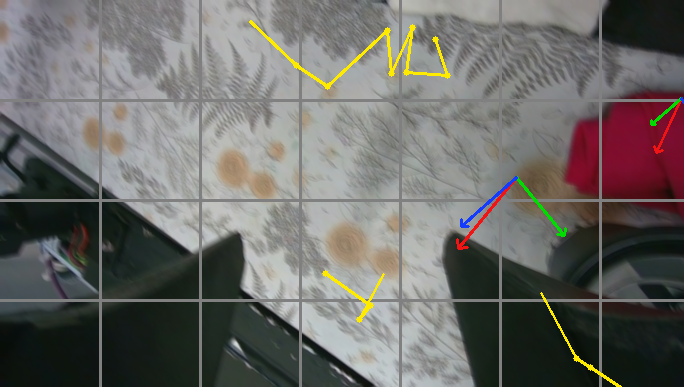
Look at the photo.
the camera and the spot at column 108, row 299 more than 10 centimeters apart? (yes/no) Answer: no
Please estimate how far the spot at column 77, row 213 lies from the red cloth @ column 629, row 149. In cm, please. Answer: 57.2 centimeters
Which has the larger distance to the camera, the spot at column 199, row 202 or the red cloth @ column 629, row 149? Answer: the spot at column 199, row 202
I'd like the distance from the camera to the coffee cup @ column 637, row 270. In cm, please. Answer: 15.4 centimeters
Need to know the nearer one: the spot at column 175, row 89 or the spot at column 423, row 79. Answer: the spot at column 423, row 79
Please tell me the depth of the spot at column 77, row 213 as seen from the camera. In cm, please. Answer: 44.1 centimeters
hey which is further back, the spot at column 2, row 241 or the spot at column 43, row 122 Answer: the spot at column 43, row 122
